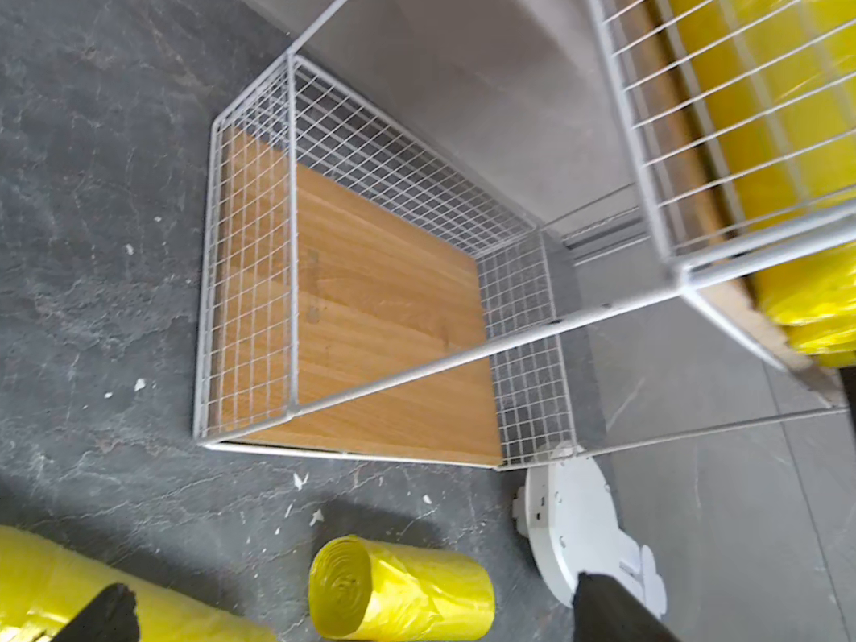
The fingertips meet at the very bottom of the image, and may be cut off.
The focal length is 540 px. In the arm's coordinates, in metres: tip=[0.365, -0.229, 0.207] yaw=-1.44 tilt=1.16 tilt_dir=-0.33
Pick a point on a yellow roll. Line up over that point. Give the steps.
Yellow roll: at (386, 591)
Where the gripper would land: (13, 621)
Gap right in the picture: about 0.163 m
Gap up in the picture: about 0.013 m
Picture right, in the arm's axes = (cos(yaw), sin(yaw)) = (cos(-1.44), sin(-1.44)) = (0.130, -0.991)
Picture up, in the arm's axes = (-sin(yaw), cos(yaw)) = (0.991, 0.130)
Move = gap right * picture right + gap up * picture up = 0.163 * (0.130, -0.991) + 0.013 * (0.991, 0.130) = (0.034, -0.160) m
Target = tip + move = (0.365, -0.229) + (0.034, -0.160) = (0.399, -0.389) m
Length of the move = sqrt(0.034^2 + (-0.160)^2) = 0.164 m
Lined up to begin with (within 0.02 m)? 0.164 >= 0.02, so no
